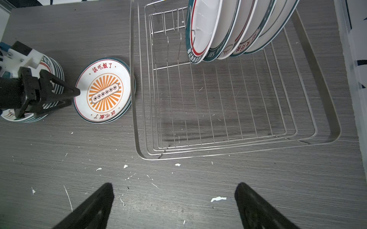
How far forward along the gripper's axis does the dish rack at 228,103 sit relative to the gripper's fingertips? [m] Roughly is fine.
0.24 m
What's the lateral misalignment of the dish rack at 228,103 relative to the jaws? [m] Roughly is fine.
right 0.14 m
